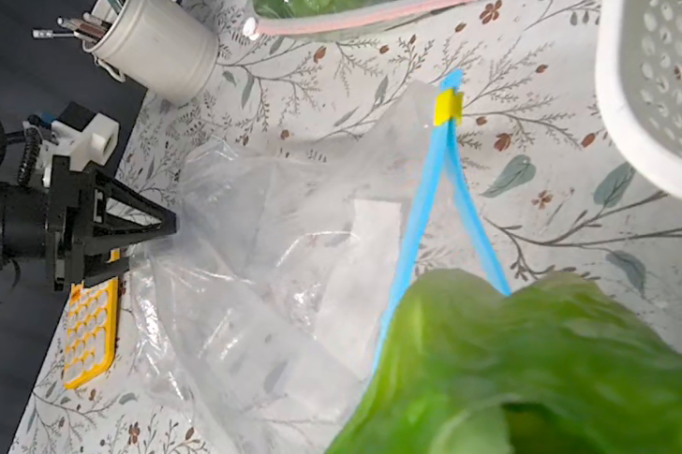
Hey, how wide's the pen cup @ (156, 44), in cm?
10.7

Say the depth of the pen cup @ (156, 44). Measure in cm.
64.8

